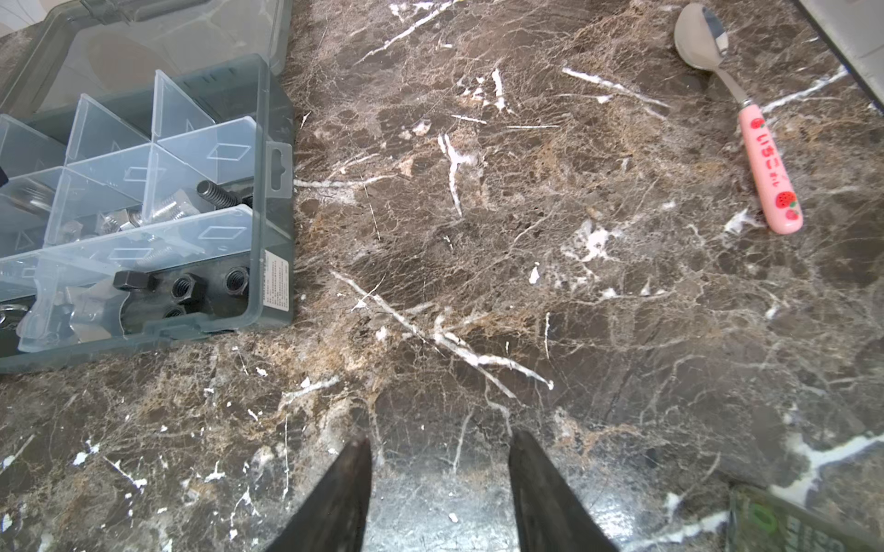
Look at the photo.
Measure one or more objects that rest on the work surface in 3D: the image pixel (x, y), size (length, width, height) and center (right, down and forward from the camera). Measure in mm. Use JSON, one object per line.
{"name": "pink handled spoon", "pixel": [700, 39], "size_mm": [176, 34, 18], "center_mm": [205, -110, 215]}

